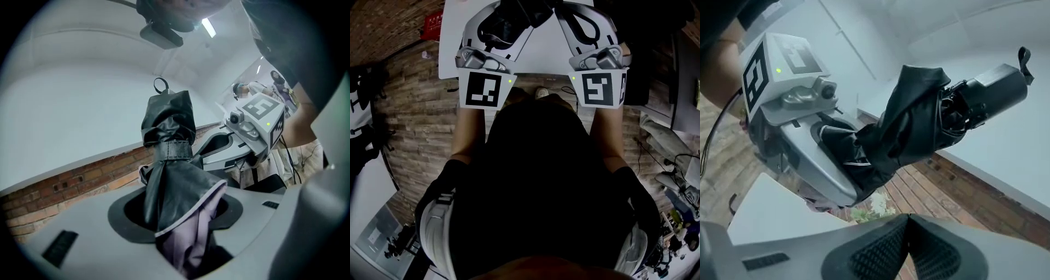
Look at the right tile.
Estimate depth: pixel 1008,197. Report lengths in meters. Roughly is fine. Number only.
0.31

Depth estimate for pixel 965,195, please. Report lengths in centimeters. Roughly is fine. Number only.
44

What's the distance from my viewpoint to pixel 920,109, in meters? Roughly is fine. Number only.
0.10

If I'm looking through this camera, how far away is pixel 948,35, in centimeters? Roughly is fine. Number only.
149

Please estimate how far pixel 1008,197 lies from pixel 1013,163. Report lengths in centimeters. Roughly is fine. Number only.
14

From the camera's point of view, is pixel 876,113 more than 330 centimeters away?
no

